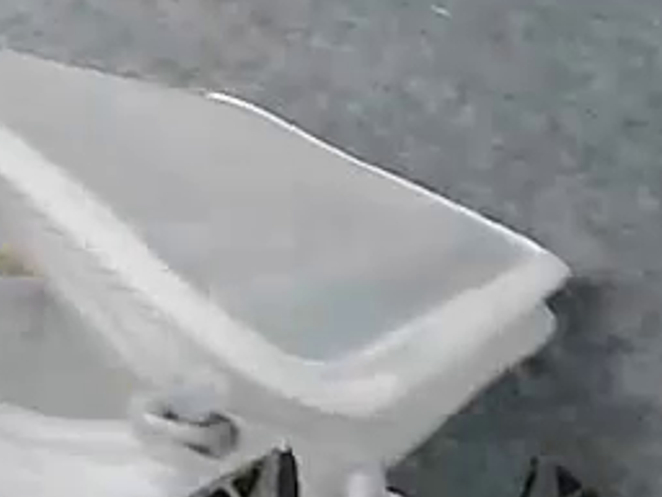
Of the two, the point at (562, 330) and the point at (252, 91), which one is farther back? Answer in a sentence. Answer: The point at (252, 91) sits farther back.
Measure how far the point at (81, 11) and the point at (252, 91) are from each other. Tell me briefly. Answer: Close to 79 mm.
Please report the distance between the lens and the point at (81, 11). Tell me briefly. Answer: About 433 mm.
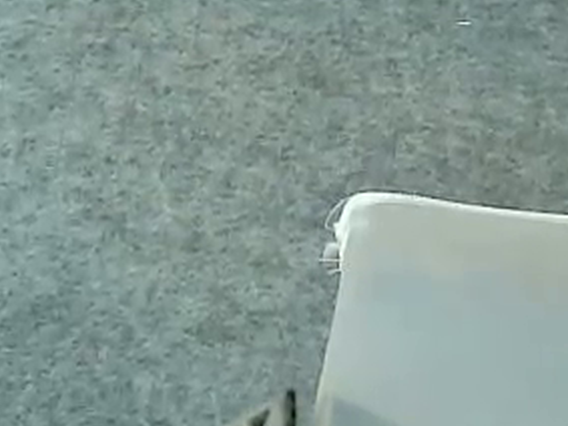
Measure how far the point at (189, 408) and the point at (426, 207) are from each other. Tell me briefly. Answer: Close to 101 mm.
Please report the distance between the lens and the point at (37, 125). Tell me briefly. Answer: About 347 mm.
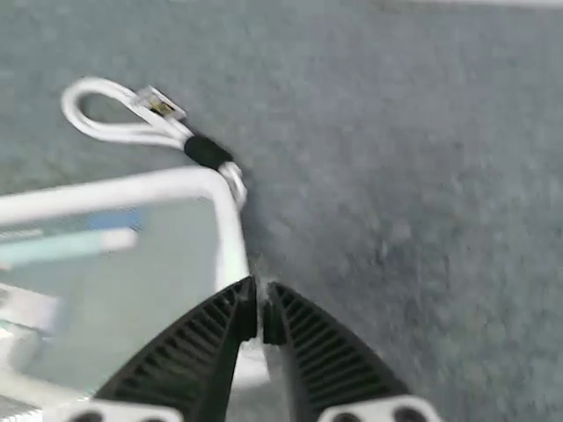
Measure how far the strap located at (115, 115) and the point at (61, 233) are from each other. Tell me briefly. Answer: Close to 99 mm.
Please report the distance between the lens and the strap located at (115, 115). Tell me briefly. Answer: About 295 mm.
